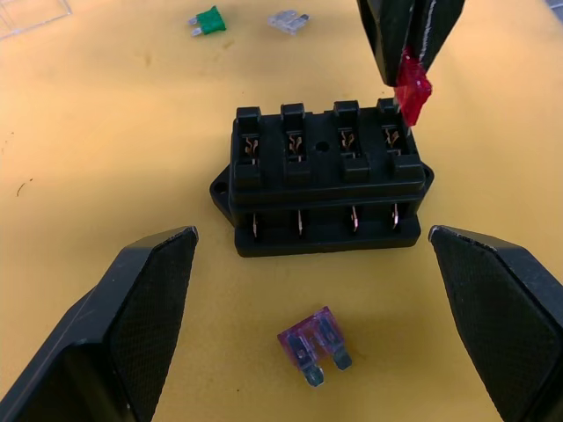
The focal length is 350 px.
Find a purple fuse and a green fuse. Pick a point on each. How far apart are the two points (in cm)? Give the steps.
Purple fuse: at (315, 344), depth ≈ 10.9 cm
Green fuse: at (208, 21), depth ≈ 19.6 cm
Gap across the image ≈ 15.8 cm
Depth gap = 19.6 - 10.9 = 8.7 cm
Total distance = sqrt(gap across the image^2 + depth gap^2) = sqrt(15.8^2 + 8.7^2) = 18.0 cm
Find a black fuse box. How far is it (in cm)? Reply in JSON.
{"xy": [324, 179], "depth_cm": 11.3}
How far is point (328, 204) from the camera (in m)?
0.12
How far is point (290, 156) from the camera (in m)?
0.12
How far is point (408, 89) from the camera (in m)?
0.10
